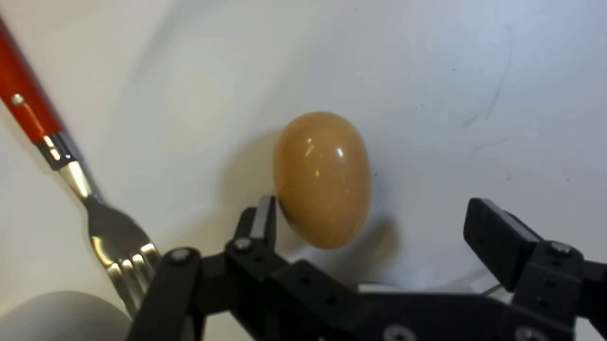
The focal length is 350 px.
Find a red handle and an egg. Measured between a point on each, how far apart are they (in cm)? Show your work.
Red handle: pixel (24, 101), depth ≈ 16.2 cm
Egg: pixel (321, 159), depth ≈ 14.1 cm
Difference in the image plane ≈ 14.0 cm
Depth difference = 16.2 − 14.1 = 2.1 cm
Straight-line distance = √(difference in the image plane² + depth difference²) = √(14.0² + 2.1²) = 14.2 cm
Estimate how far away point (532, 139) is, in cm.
18.6
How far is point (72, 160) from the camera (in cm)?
17.1
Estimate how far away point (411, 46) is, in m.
0.176
